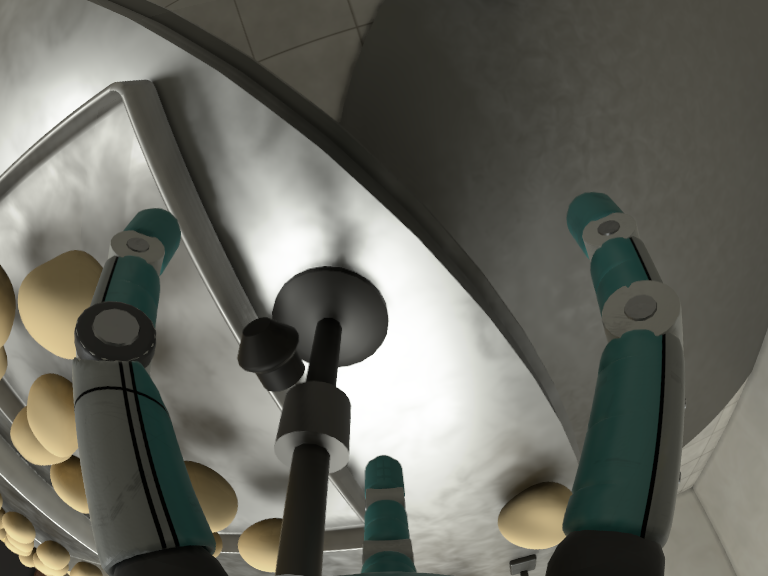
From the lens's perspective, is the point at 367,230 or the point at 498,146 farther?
the point at 498,146

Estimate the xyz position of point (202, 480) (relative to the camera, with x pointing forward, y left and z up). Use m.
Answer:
(0.335, 0.187, -0.198)

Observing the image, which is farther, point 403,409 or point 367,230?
point 403,409

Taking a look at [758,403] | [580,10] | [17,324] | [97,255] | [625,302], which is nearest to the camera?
[625,302]

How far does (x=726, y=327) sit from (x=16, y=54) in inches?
98.40

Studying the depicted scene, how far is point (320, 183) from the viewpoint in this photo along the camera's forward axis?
0.273 m

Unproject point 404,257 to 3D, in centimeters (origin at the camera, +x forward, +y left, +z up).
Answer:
(30.4, -1.6, 2.4)

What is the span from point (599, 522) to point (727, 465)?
11.406ft

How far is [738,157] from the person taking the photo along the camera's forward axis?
3.383ft

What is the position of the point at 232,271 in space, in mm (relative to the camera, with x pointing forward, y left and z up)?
(298, 123, 13)

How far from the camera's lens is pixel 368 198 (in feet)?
0.918

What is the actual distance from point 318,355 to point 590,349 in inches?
59.53

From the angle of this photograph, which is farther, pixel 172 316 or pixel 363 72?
pixel 363 72

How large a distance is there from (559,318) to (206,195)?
137.3cm

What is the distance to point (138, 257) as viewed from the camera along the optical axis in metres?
0.085

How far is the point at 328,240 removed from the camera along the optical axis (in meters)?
0.295

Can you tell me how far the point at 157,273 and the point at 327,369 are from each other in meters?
0.178

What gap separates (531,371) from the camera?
0.392 metres

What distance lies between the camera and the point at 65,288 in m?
0.202

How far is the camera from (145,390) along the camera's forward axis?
0.193 feet

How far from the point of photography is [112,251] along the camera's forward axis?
0.083 metres

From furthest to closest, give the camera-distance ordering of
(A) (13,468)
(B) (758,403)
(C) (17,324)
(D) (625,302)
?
(B) (758,403), (A) (13,468), (C) (17,324), (D) (625,302)

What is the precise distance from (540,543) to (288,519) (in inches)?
17.21
